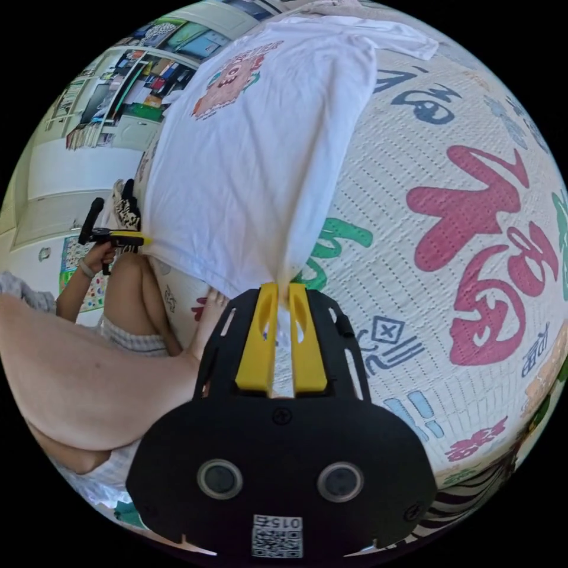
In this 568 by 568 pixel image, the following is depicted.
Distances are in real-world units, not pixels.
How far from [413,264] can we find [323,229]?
0.074 metres

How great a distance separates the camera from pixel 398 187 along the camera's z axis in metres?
0.091

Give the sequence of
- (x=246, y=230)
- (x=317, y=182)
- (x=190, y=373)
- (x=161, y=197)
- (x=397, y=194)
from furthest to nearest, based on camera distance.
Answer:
1. (x=161, y=197)
2. (x=190, y=373)
3. (x=246, y=230)
4. (x=317, y=182)
5. (x=397, y=194)

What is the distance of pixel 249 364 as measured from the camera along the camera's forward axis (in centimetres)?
6.5

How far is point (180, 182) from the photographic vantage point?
0.222 metres

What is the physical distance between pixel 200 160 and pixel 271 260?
20.2 cm

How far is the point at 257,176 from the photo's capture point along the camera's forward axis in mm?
147

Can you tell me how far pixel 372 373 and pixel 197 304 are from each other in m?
0.288

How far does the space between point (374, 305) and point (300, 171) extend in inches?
5.01

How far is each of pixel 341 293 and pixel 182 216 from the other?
266 mm

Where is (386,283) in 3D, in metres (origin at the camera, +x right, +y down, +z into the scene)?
(0.076, -0.003, 0.110)

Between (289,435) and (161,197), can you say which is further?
(161,197)

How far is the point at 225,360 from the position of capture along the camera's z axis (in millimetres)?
66

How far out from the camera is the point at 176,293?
308 mm

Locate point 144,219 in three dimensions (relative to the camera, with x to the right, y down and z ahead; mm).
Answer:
(-382, -184, 335)

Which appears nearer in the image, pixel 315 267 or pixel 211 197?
pixel 315 267

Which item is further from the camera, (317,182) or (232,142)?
(232,142)

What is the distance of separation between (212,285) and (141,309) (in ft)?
0.881

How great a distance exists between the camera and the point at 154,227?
0.300 meters

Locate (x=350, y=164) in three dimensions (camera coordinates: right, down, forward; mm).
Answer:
(51, -96, 104)

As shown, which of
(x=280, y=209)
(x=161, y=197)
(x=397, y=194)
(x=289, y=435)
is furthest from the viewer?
(x=161, y=197)

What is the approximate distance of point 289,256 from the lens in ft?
0.472

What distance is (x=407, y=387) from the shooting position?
11.0 cm
